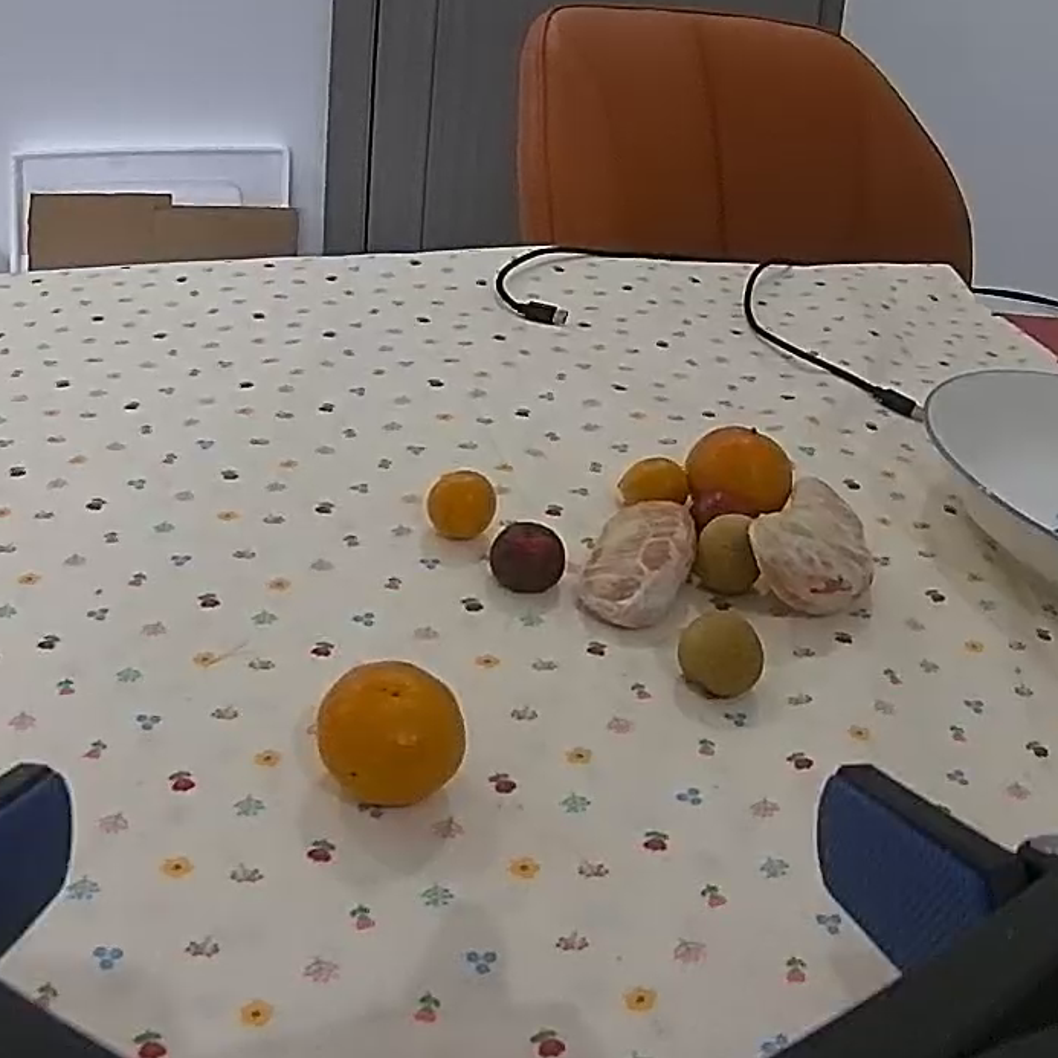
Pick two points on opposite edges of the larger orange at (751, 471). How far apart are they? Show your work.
True size ≈ 4.3 cm
Edges: (686, 471), (793, 471)
Size in pixels = 793 − 686 = 107 px
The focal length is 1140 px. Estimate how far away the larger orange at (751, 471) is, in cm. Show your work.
Distance = focal length × true size / size in pixels = 1140 × 4.3 / 107 = 45.8 cm
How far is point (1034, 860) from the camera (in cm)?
9.1
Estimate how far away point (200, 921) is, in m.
0.26
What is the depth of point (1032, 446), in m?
0.50
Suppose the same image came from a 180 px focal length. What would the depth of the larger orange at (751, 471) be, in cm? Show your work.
Distance = focal length × true size / size in pixels = 180 × 4.3 / 107 = 7.2 cm
